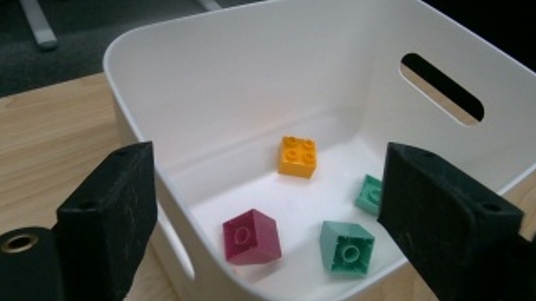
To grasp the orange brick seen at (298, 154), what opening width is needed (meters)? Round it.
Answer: about 0.03 meters
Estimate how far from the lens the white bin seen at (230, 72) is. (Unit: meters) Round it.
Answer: about 0.28 meters
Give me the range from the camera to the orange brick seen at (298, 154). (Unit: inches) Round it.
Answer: about 13 inches
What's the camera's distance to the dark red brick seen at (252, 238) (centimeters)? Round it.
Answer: about 26 centimeters
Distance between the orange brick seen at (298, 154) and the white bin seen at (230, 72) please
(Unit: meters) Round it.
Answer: about 0.10 meters
